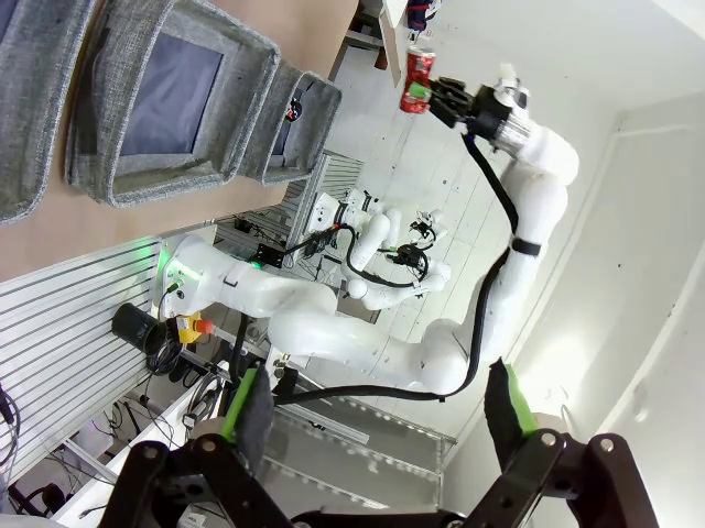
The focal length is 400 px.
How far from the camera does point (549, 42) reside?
2422 millimetres

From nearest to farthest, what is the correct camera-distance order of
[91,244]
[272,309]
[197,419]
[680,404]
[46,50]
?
1. [46,50]
2. [91,244]
3. [272,309]
4. [197,419]
5. [680,404]

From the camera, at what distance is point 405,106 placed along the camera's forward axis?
0.69 meters

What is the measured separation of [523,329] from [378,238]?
86.35 inches

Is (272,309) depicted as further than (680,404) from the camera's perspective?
No

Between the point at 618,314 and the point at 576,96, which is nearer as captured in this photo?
the point at 618,314

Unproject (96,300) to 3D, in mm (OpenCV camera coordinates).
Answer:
(-500, 59, 656)

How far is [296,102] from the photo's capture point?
762 millimetres

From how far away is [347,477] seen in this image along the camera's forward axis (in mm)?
3033

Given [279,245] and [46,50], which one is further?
[279,245]

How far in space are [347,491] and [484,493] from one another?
3.578 ft

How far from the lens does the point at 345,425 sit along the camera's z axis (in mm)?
3570

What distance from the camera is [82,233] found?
400mm

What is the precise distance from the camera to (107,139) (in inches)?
11.92

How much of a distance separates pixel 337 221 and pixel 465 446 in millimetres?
2658

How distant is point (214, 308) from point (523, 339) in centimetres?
272.1

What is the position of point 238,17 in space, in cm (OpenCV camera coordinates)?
(-17.6, -37.7, 49.5)

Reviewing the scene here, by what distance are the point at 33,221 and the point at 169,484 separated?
38.1cm

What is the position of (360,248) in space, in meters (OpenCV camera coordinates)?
(0.018, -0.104, 1.879)

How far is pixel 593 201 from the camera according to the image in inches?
120.32

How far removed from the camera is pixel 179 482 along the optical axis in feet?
0.29

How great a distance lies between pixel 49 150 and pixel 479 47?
138.72 inches

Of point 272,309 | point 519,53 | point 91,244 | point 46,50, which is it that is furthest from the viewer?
point 519,53
